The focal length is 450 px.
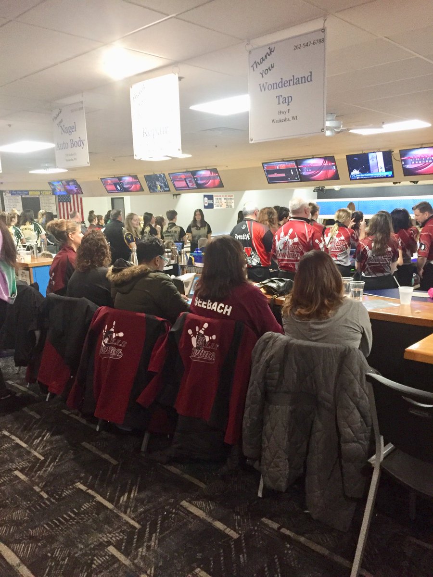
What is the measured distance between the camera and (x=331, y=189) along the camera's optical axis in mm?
12594

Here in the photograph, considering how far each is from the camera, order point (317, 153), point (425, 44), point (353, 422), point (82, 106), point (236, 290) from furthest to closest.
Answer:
point (317, 153) > point (82, 106) > point (425, 44) > point (236, 290) > point (353, 422)

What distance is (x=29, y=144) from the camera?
7262mm

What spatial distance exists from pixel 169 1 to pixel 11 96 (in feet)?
8.85

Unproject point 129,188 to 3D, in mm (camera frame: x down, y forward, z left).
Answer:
(-2713, 12141, 2349)

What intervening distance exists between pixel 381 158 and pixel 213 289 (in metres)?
6.83

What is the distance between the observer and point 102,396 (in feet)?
8.50

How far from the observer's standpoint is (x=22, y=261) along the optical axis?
5609 mm

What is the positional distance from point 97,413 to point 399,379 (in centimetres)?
174

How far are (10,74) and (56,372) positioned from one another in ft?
8.02

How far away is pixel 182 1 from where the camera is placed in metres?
2.33

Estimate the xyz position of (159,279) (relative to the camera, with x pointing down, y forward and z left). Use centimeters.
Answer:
(-6, 274, 35)

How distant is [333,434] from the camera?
192 cm

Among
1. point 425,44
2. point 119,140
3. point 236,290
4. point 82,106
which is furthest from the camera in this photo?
point 119,140

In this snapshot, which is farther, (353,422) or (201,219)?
(201,219)

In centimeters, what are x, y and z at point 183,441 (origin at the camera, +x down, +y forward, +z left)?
(82, 240, 18)

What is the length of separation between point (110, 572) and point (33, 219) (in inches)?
309

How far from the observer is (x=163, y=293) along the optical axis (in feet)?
8.96

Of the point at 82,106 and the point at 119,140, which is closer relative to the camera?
the point at 82,106

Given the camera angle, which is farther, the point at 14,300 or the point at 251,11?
the point at 14,300

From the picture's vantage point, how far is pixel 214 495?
2.29 meters

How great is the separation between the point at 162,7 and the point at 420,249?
3.86 metres

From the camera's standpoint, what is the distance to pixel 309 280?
6.86 feet
